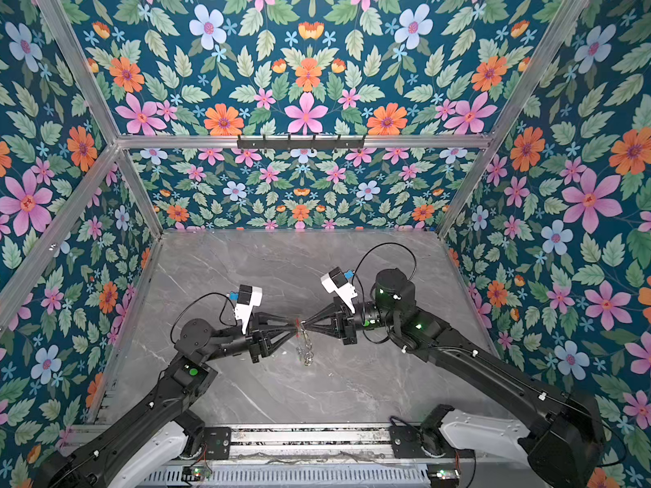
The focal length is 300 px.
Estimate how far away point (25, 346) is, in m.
0.657
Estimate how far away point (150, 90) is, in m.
0.838
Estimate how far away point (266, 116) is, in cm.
90.2
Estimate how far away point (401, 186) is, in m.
1.113
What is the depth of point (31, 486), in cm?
41.8
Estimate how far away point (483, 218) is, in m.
1.027
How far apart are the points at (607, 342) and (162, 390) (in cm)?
92.1
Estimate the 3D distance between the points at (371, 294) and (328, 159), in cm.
58.7
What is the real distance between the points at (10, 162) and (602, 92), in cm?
126.2
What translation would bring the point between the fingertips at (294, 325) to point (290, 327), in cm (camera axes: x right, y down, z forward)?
-1.0, -0.1, -2.1
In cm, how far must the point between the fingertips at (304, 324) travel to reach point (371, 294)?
15.5
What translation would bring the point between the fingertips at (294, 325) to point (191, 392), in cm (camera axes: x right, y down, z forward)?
-19.8, 11.1, -6.7
